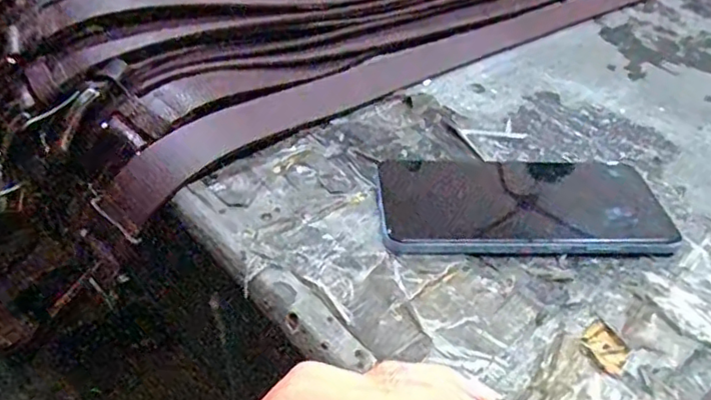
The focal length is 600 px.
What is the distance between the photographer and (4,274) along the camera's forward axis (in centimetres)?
89.2

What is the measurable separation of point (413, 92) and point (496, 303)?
0.652 ft

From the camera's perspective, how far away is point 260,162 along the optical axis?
14.32 inches

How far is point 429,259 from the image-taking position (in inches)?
12.14

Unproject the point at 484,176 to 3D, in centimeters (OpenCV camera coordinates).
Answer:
(7.8, -1.4, 36.3)

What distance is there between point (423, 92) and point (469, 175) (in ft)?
0.338

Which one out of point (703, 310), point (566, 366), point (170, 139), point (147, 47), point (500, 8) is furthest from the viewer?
point (500, 8)

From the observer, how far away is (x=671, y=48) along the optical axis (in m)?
0.519

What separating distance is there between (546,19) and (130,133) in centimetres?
38.8

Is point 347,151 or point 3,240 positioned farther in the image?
point 3,240

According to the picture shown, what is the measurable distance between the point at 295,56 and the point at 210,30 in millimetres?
65

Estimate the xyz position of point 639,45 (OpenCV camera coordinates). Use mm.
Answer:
(246, -134, 519)

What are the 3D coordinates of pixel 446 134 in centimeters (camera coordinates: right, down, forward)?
(6.1, -4.4, 40.0)

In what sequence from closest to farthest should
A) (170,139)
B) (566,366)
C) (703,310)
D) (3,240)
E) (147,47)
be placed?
(566,366)
(703,310)
(170,139)
(147,47)
(3,240)

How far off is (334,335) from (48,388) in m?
0.967

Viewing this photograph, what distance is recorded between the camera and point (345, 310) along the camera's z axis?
10.98 inches

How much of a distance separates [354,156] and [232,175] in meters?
0.078

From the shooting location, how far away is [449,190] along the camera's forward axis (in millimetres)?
347

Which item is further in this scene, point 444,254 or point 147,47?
point 147,47

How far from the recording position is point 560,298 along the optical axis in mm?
296

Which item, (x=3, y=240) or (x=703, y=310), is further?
(x=3, y=240)

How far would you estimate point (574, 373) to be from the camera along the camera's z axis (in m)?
0.256

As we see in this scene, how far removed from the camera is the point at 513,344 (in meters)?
0.273
